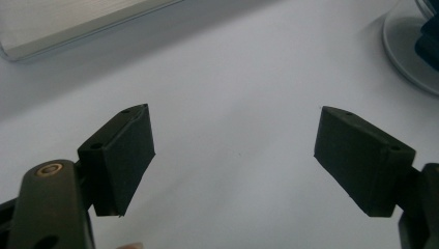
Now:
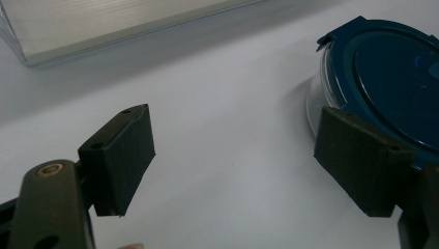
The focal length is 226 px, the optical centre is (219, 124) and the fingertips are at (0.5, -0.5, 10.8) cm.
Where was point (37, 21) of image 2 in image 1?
[15, 10]
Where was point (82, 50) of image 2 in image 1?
[68, 39]
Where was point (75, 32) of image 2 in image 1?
[58, 20]
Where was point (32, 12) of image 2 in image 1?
[9, 1]
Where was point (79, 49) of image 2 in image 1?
[64, 38]
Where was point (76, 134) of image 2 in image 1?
[71, 130]
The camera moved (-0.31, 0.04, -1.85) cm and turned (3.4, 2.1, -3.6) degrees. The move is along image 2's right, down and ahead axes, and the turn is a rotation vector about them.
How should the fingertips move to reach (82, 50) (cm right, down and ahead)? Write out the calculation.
In image 1: (68, 39)
Lens distortion: small
Corrected for the turn = (68, 39) rotated by (-3.4, -2.1, 3.6) degrees = (64, 43)
Parallax in x = 64 − 82 = -18 px
Pixels from centre = 64 − 219 = -155 px
Depth = (focal length × move right − pixels from centre × move ahead) / parallax = (226 × (-0.31) − (-155) × (-1.85)) / (-18) = (-70.06 − 286.75) / (-18) = -356.81 / (-18) = 19.8 cm
Right of the camera ≈ -12.2 cm
Down from the camera ≈ -6.6 cm
Offset = (right, down, depth) − fingertips = (-12.2, -6.6, 19.8) − (0.5, -0.5, 10.8) = (-12.7, -6.1, 9.0) cm
Between the fingers? no
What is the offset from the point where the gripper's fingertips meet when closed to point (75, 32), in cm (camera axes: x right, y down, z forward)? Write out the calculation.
In image 1: (58, 20)
Lens distortion: small
Corrected for the turn = (58, 20) rotated by (-3.4, -2.1, 3.6) degrees = (56, 23)
Parallax in x = 56 − 75 = -19 px
Pixels from centre = 56 − 219 = -163 px
Depth = (focal length × move right − pixels from centre × move ahead) / parallax = (226 × (-0.31) − (-163) × (-1.85)) / (-19) = (-70.06 − 301.55) / (-19) = -371.61 / (-19) = 19.6 cm
Right of the camera ≈ -12.7 cm
Down from the camera ≈ -8.1 cm
Offset = (right, down, depth) − fingertips = (-12.7, -8.1, 19.6) − (0.5, -0.5, 10.8) = (-13.2, -7.6, 8.8) cm
Between the fingers? no
